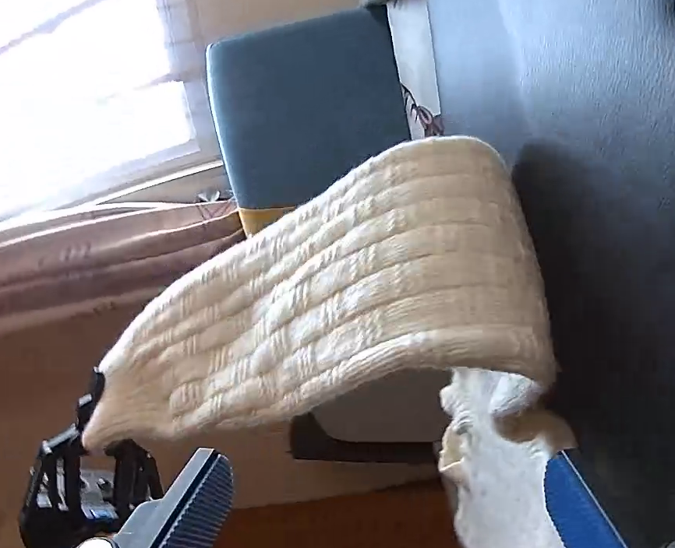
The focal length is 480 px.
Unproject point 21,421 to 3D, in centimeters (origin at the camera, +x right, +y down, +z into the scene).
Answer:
(-119.0, 50.7, 144.1)

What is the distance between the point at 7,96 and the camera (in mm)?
1173

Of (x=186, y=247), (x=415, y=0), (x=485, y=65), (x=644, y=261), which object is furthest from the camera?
(x=186, y=247)

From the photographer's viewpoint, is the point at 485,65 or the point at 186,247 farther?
the point at 186,247

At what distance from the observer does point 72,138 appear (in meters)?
1.25

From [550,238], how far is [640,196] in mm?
81

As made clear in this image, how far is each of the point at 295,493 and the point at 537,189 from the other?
1.86 metres

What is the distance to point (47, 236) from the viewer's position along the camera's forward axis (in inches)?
45.16

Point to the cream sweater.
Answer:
(349,289)

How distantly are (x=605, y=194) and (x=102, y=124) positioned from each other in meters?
1.42

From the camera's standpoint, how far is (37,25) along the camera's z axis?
3.561 ft

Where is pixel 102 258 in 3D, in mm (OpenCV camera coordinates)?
(-615, -50, 1151)

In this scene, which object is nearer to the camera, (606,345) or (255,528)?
(606,345)

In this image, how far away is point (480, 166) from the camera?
0.645ft

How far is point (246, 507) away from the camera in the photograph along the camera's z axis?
1.85 m

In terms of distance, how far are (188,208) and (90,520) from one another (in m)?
0.98

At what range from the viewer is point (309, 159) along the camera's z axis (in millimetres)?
957

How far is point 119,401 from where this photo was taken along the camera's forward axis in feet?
0.88
